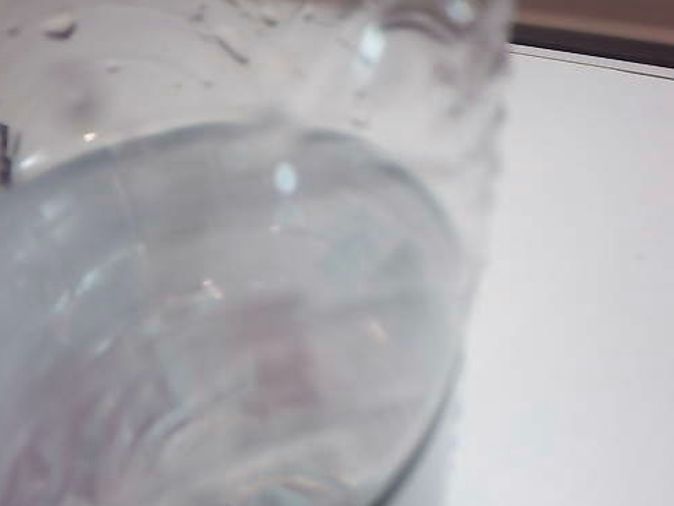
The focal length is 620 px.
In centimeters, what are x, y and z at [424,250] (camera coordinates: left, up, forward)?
(-3.9, 0.1, 27.5)

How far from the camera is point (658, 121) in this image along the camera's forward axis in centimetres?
36.5

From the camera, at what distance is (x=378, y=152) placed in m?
0.35

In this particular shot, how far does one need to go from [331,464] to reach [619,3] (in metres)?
0.47

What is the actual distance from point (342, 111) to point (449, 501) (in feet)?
0.88

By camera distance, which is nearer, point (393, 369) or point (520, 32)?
point (393, 369)

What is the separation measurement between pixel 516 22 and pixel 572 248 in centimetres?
32.4

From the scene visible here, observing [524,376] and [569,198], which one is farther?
[569,198]

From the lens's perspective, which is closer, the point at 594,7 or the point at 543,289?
the point at 543,289

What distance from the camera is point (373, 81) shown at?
43.1 centimetres

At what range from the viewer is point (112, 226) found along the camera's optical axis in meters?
0.30

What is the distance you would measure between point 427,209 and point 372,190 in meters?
0.03

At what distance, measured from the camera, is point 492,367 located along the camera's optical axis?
21.8 cm

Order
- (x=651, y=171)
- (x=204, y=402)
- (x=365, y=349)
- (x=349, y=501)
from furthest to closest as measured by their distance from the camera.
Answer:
(x=651, y=171) > (x=365, y=349) > (x=204, y=402) > (x=349, y=501)

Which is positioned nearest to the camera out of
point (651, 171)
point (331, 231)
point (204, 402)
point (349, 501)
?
point (349, 501)

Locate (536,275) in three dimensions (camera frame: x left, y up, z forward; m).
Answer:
(-0.082, -0.009, 0.258)

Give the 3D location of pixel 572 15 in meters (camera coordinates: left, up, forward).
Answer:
(-0.194, 0.195, 0.526)

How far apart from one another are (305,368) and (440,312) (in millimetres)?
60

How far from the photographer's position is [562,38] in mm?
492

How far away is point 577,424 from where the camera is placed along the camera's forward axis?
0.647ft

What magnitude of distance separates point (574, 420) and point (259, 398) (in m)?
0.10

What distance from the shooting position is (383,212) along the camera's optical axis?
298 mm

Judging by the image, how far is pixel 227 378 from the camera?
218 millimetres
